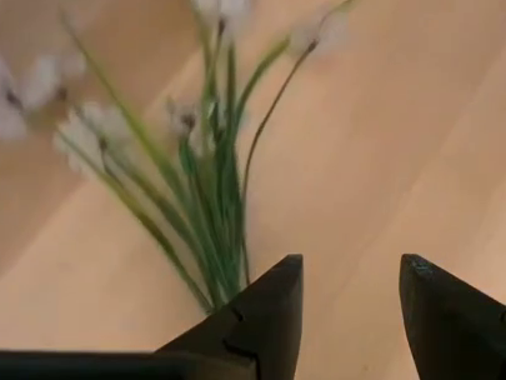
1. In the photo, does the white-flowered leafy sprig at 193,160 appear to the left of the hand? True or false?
True.
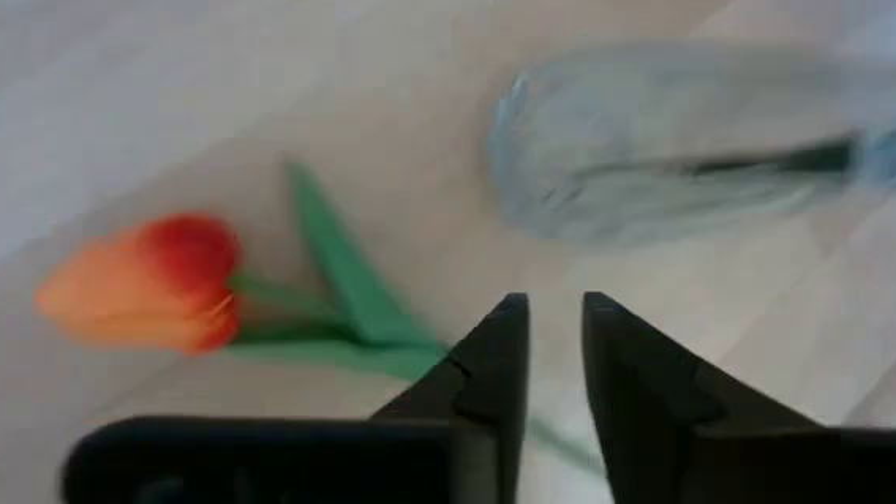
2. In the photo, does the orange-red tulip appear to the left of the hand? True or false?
True.
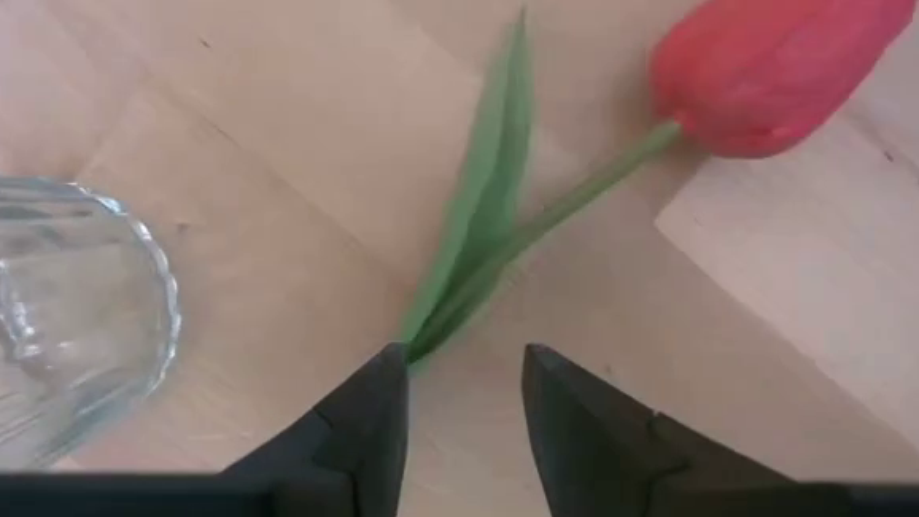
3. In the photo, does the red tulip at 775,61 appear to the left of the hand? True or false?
False.
